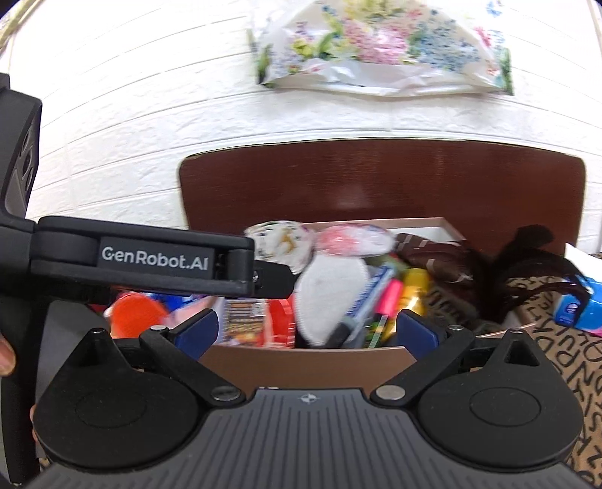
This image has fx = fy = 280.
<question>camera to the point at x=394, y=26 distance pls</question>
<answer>321 millimetres</answer>
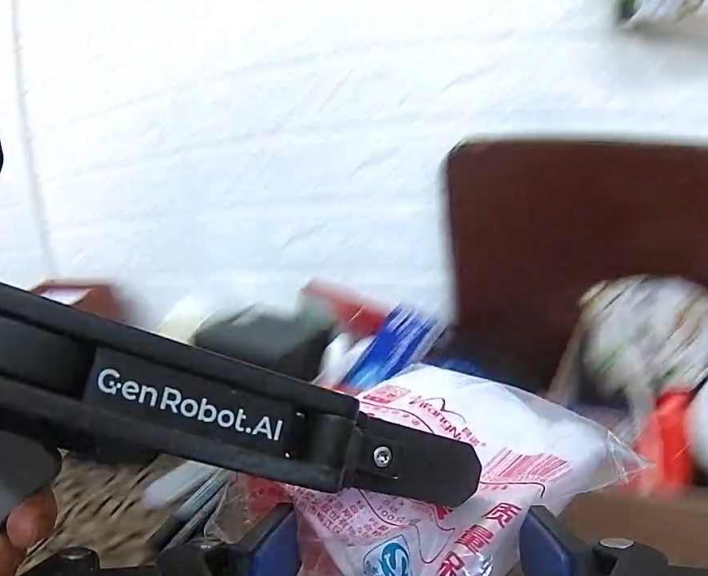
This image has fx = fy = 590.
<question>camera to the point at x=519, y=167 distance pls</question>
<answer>523 millimetres</answer>
